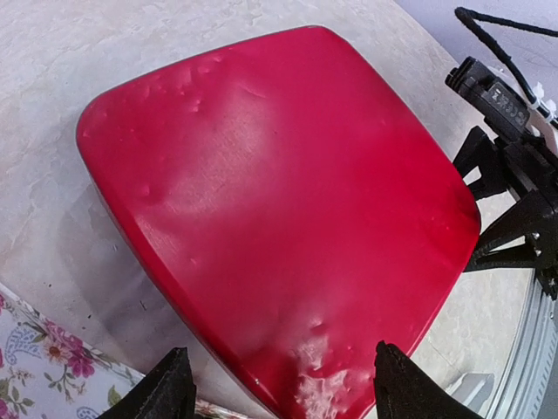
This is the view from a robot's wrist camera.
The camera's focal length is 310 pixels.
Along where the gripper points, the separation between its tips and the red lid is 0.052 m.
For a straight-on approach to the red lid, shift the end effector 0.008 m right and 0.026 m up.
